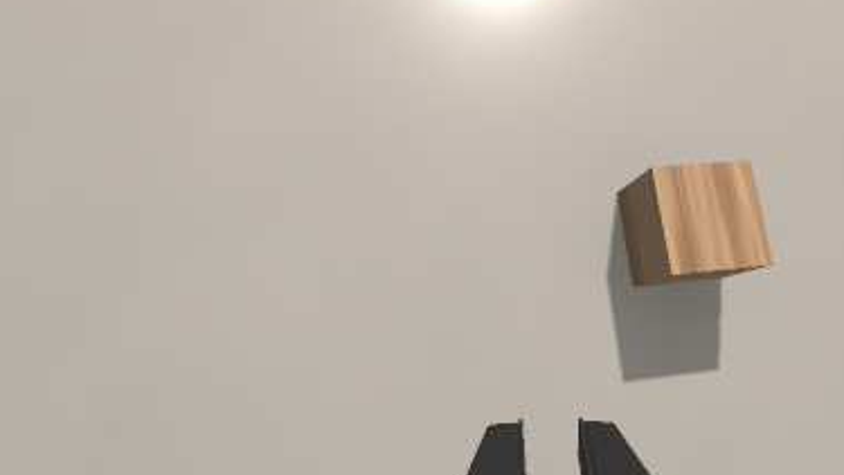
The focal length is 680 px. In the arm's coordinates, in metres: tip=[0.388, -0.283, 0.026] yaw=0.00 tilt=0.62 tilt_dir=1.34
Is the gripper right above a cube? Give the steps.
Cube: at (694, 223)
Where the gripper would land, going straight down: (487, 411)
Gap right in the image: about 0.061 m
Gap up in the image: about 0.056 m
Image right, in the arm's axes = (cos(yaw), sin(yaw)) = (cos(0.00), sin(0.00)) = (1.000, 0.000)
Image up, in the arm's axes = (-sin(yaw), cos(yaw)) = (0.000, 1.000)
Move = gap right * image right + gap up * image up = 0.061 * (1.000, 0.000) + 0.056 * (0.000, 1.000) = (0.061, 0.056) m
Goal = tip + move = (0.388, -0.283) + (0.061, 0.056) = (0.449, -0.227) m
Distance to move = sqrt(0.061^2 + 0.056^2) = 0.083 m
Lined up (within 0.02 m)? 0.083 >= 0.02, so no
